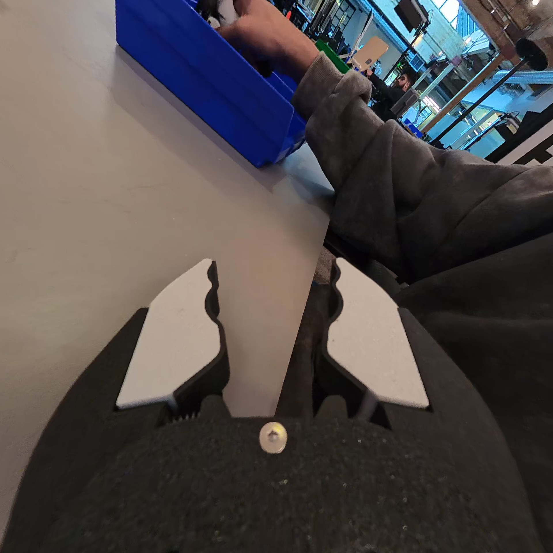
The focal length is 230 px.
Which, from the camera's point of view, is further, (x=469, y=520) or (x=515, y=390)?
(x=515, y=390)

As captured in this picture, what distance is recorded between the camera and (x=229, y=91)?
1.035 feet

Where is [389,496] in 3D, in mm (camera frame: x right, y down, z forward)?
(20, 39, 41)

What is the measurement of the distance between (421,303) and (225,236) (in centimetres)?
28.0

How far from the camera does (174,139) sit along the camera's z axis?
29.3 centimetres

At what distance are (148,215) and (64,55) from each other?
0.233 metres

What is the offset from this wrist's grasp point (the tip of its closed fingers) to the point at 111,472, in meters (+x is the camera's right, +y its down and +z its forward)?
(-0.030, 0.047, -0.099)

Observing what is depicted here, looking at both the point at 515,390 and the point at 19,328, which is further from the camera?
the point at 515,390

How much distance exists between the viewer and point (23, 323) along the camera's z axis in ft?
0.424

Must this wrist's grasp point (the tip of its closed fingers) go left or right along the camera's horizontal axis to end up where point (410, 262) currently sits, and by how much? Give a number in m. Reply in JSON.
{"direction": "right", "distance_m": 0.225}

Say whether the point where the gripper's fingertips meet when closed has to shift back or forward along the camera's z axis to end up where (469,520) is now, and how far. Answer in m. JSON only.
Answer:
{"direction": "back", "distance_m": 0.104}

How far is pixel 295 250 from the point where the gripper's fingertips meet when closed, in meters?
0.176

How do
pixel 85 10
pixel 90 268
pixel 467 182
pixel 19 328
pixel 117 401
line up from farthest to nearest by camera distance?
1. pixel 85 10
2. pixel 467 182
3. pixel 90 268
4. pixel 19 328
5. pixel 117 401

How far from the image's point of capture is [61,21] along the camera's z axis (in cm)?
29.2

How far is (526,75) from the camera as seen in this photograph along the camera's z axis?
4209 mm

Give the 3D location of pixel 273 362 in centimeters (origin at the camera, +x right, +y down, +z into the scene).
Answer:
(-0.3, 7.6, 20.5)

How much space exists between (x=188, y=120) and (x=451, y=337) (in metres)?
0.446

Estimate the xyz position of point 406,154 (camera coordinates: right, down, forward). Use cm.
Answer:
(18.9, -17.7, 33.8)

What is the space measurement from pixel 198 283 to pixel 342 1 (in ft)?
21.360

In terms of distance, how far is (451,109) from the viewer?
488.5 centimetres

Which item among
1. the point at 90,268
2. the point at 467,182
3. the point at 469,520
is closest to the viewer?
the point at 469,520

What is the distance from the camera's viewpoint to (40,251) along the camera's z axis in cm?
15.2

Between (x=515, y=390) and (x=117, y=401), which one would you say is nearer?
(x=117, y=401)

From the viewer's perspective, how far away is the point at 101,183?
203mm

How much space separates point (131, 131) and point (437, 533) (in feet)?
1.159

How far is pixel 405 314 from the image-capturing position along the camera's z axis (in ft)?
0.284

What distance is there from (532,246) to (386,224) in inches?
6.54
